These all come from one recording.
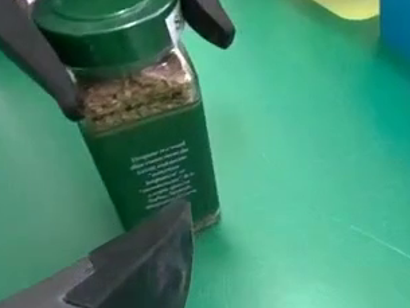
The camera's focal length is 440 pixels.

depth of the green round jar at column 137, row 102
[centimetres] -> 14.1
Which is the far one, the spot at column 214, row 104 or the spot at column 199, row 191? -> spot at column 214, row 104
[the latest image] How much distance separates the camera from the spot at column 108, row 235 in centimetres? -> 21.2
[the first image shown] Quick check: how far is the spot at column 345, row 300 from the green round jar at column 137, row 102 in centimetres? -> 11.0
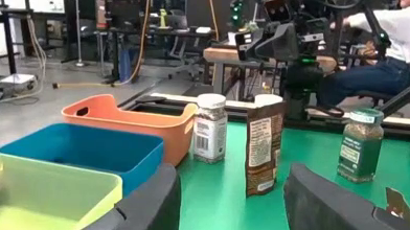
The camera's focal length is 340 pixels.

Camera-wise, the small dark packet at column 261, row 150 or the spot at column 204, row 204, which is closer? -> spot at column 204, row 204
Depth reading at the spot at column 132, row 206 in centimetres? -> 7.3
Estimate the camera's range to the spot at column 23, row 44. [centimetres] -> 387.7
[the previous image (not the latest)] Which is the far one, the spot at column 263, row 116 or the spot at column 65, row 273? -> spot at column 263, row 116
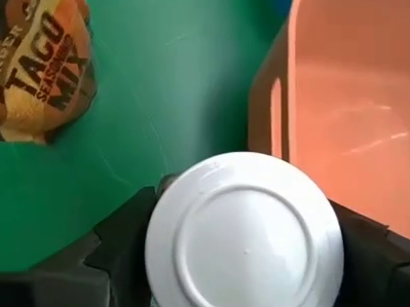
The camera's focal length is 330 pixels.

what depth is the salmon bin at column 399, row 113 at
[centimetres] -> 20.6
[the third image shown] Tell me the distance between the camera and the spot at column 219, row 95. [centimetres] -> 22.2
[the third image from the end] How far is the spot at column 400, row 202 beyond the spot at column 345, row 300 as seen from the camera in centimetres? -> 2.6
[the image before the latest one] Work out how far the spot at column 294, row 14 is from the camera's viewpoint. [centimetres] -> 52.9
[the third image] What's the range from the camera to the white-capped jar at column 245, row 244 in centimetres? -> 7.4
